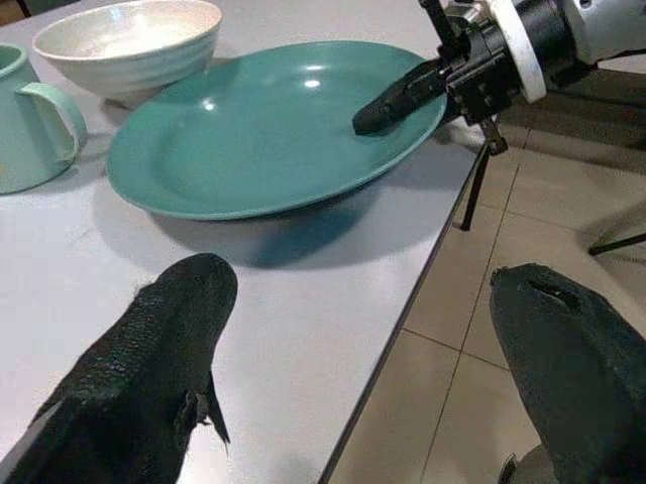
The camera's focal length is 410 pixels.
What's the depth of the spot at pixel (318,372) in this frame? Give it in m. Leave out the unit.
0.181
For this image, determine the depth of the spot at pixel (397,308). Give it in m. Leave out the unit.
0.201
From where the camera is, is the spot at pixel (490,29) the more distant one compared to the spot at pixel (391,67)? (yes/no)
No
